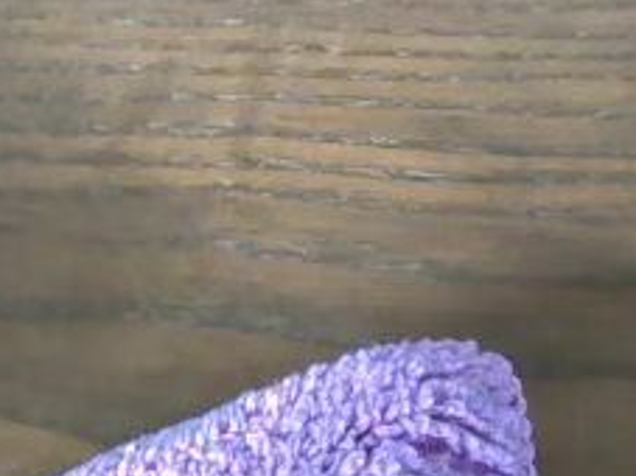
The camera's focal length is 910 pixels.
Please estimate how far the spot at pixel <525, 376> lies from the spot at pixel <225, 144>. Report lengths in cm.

7.3 cm

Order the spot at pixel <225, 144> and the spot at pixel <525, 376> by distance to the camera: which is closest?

The spot at pixel <525, 376>

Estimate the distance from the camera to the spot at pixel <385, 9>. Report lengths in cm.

18.4 cm

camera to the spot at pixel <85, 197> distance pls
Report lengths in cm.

18.4 cm

